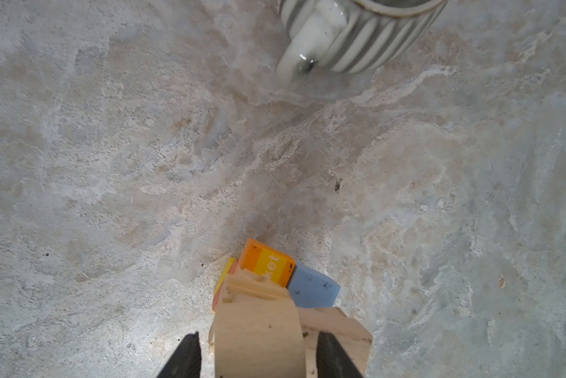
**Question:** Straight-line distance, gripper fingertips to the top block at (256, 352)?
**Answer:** 0.5 cm.

